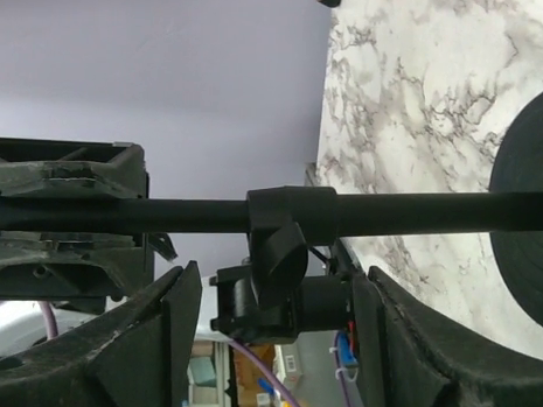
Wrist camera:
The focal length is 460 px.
distance from camera to the surface at 311,12, in inches? Digits only. -> 25.3
distance from camera to the surface at 71,244, in inches? Digits only. -> 5.0
distance from camera to the surface at 472,2, in inches? Digits only. -> 10.9
distance from camera to the surface at 262,297, in inches? Digits only. -> 5.6
distance from camera to the surface at 286,148, in inches? Digits only. -> 29.0
distance from camera to the surface at 158,76, in inches? Digits only. -> 26.1
